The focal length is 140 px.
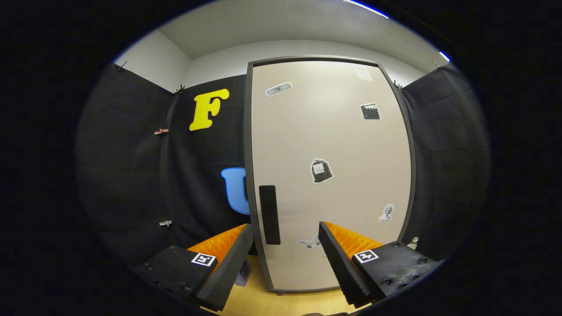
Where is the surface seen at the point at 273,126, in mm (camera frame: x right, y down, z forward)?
(-22, -85, 278)

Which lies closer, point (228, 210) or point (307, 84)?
point (307, 84)

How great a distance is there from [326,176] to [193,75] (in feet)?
4.066

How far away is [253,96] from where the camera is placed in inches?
11.35

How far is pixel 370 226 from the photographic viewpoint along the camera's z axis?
9.50 inches

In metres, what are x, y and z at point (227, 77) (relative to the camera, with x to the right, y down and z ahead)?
(-0.380, -0.660, 0.731)

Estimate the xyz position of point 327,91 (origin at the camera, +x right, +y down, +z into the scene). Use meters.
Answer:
(0.090, -0.173, 0.258)

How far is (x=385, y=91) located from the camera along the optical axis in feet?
0.758

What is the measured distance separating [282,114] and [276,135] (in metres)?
0.053

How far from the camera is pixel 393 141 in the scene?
0.764 feet

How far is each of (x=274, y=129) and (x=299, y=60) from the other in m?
0.228

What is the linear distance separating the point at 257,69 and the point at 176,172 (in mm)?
790

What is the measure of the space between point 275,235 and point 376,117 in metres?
0.356

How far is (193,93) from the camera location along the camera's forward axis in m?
0.707

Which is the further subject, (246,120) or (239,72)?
(239,72)

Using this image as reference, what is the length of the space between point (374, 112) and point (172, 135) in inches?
39.93

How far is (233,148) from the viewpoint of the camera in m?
0.729

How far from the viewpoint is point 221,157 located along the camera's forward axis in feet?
2.407

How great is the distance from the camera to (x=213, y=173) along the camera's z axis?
73.5cm

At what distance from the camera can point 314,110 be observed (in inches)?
10.37

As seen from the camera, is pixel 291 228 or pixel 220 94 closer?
pixel 291 228
